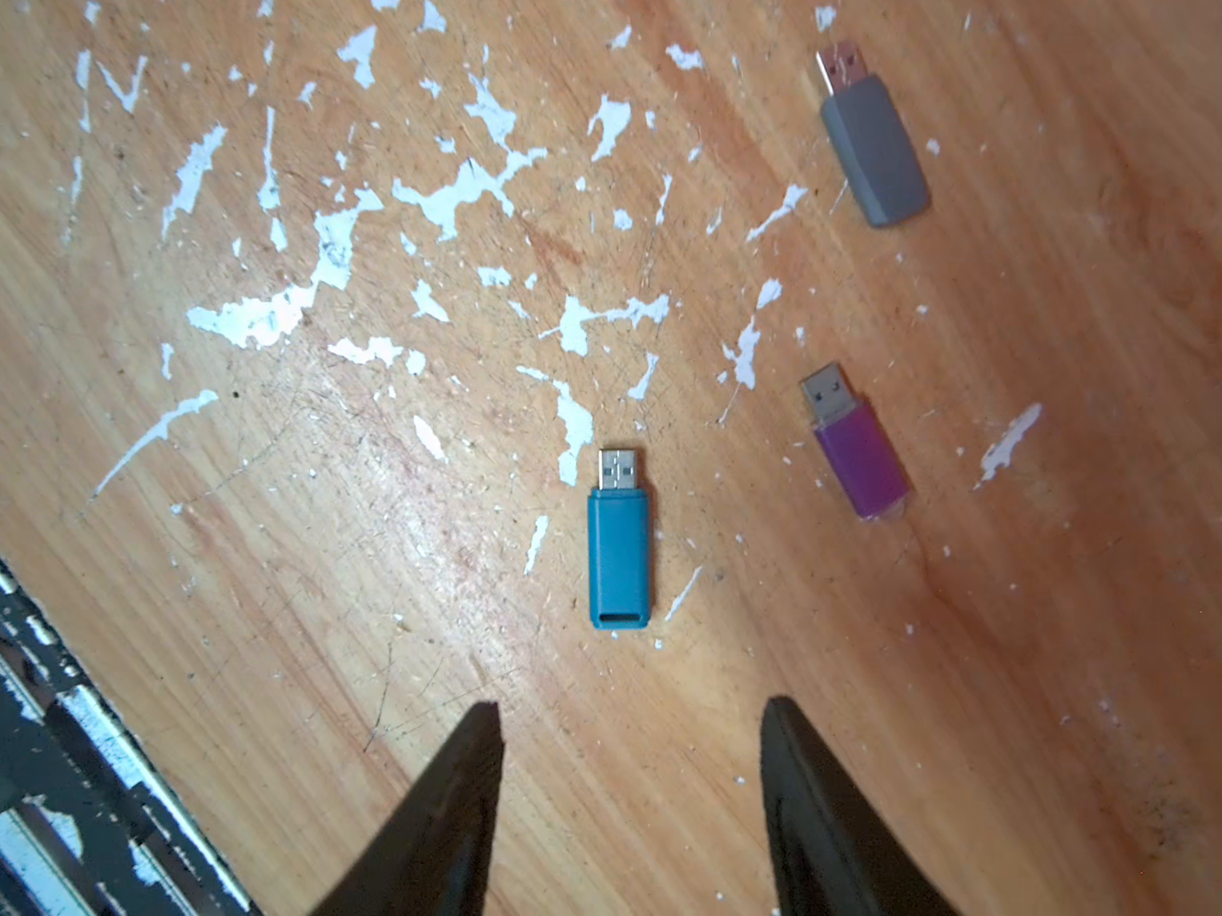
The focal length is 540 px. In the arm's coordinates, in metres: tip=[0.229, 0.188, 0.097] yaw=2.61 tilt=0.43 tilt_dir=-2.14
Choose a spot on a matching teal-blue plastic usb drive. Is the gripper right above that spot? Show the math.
Matching teal-blue plastic usb drive: pixel (618, 554)
Spot straight below the gripper: (635, 585)
Gap right in the picture: about -0.006 m
Gap up in the picture: about 0.009 m
Picture right, in the arm's axes = (cos(yaw), sin(yaw)) = (cos(2.61), sin(2.61)) = (-0.862, 0.507)
Picture up, in the arm's axes = (-sin(yaw), cos(yaw)) = (-0.507, -0.862)
Move = gap right * picture right + gap up * picture up = -0.006 * (-0.862, 0.507) + 0.009 * (-0.507, -0.862) = (0.001, -0.011) m
Goal = tip + move = (0.229, 0.188) + (0.001, -0.011) = (0.230, 0.177) m
Length of the move = sqrt(0.001^2 + (-0.011)^2) = 0.011 m
Lined up (within 0.02 m)? 0.011 < 0.02, so yes
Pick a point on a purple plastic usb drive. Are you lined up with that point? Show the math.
Purple plastic usb drive: pixel (861, 453)
Spot straight below the gripper: (635, 585)
Gap right in the picture: about 0.072 m
Gap up in the picture: about 0.041 m
Picture right, in the arm's axes = (cos(yaw), sin(yaw)) = (cos(2.61), sin(2.61)) = (-0.862, 0.507)
Picture up, in the arm's axes = (-sin(yaw), cos(yaw)) = (-0.507, -0.862)
Move = gap right * picture right + gap up * picture up = 0.072 * (-0.862, 0.507) + 0.041 * (-0.507, -0.862) = (-0.083, 0.001) m
Goal = tip + move = (0.229, 0.188) + (-0.083, 0.001) = (0.146, 0.189) m
Length of the move = sqrt((-0.083)^2 + 0.001^2) = 0.083 m
Lined up (within 0.02 m)? 0.083 >= 0.02, so no
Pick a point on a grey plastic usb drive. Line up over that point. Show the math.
Grey plastic usb drive: pixel (871, 151)
Spot straight below the gripper: (635, 585)
Gap right in the picture: about 0.073 m
Gap up in the picture: about 0.130 m
Picture right, in the arm's axes = (cos(yaw), sin(yaw)) = (cos(2.61), sin(2.61)) = (-0.862, 0.507)
Picture up, in the arm's axes = (-sin(yaw), cos(yaw)) = (-0.507, -0.862)
Move = gap right * picture right + gap up * picture up = 0.073 * (-0.862, 0.507) + 0.130 * (-0.507, -0.862) = (-0.129, -0.075) m
Goal = tip + move = (0.229, 0.188) + (-0.129, -0.075) = (0.100, 0.113) m
Length of the move = sqrt((-0.129)^2 + (-0.075)^2) = 0.149 m
Lined up to begin with (within 0.02 m)? 0.149 >= 0.02, so no
